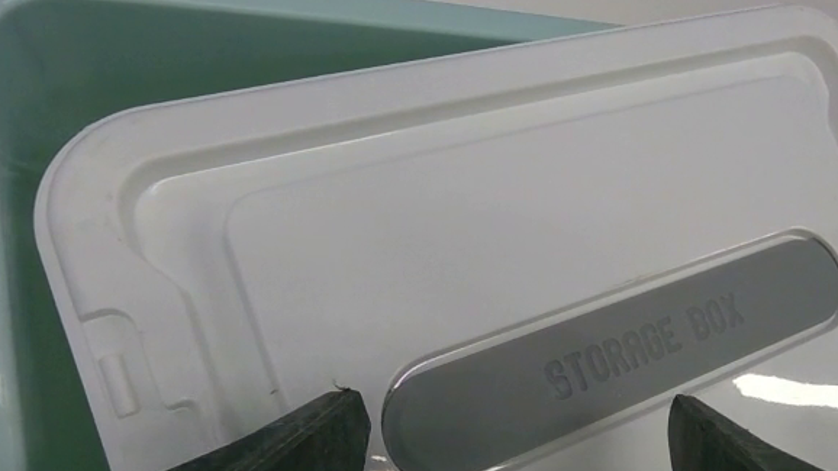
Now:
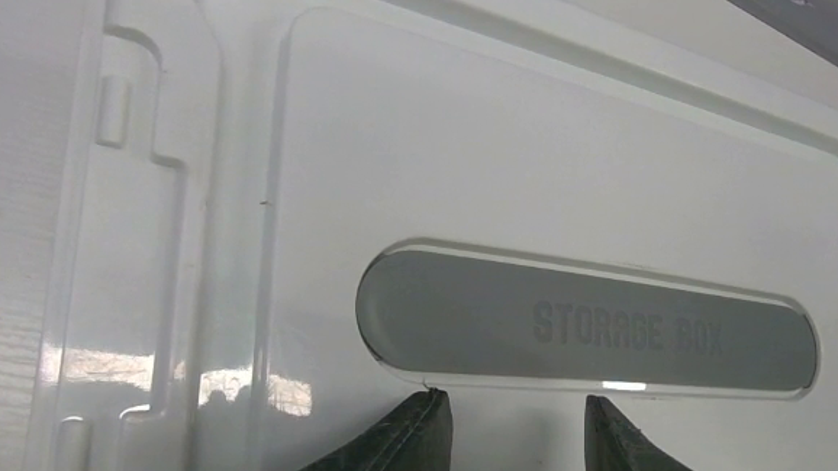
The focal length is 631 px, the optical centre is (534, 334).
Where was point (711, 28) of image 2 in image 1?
out of view
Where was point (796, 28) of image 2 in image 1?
out of view
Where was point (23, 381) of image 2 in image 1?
hidden
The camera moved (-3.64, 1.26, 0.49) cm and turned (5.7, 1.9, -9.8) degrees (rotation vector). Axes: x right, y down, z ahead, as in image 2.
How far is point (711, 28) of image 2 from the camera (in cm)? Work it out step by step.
In image 1: out of view, so can't triangulate
Depth by eye ~ 46.4 cm
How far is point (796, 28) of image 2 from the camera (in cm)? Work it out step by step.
In image 1: out of view, so can't triangulate
Depth by eye ~ 53.0 cm
